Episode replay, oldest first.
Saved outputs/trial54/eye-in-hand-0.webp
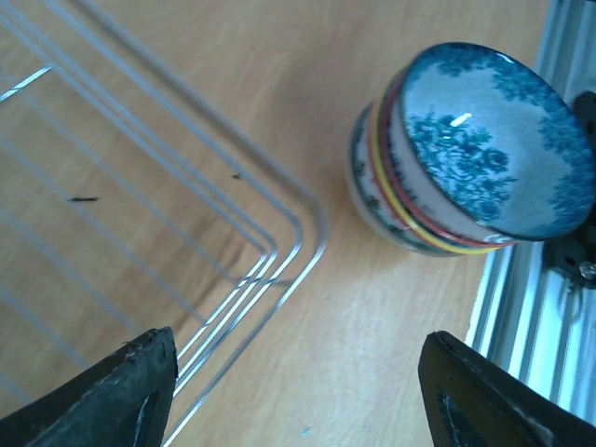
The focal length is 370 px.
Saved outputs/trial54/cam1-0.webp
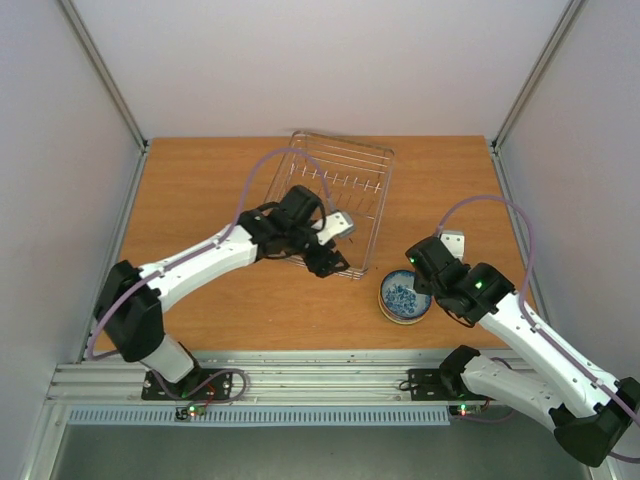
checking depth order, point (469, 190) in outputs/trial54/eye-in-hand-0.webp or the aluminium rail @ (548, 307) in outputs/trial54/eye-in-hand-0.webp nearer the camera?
point (469, 190) in outputs/trial54/eye-in-hand-0.webp
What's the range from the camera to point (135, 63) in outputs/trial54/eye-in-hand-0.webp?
11.1 inches
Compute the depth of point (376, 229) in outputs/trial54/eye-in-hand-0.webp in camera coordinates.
9.1 inches
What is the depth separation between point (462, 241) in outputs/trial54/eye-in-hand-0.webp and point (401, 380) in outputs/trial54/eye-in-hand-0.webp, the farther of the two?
3.0 inches
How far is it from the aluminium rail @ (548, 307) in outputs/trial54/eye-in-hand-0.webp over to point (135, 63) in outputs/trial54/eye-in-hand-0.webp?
15.5 inches
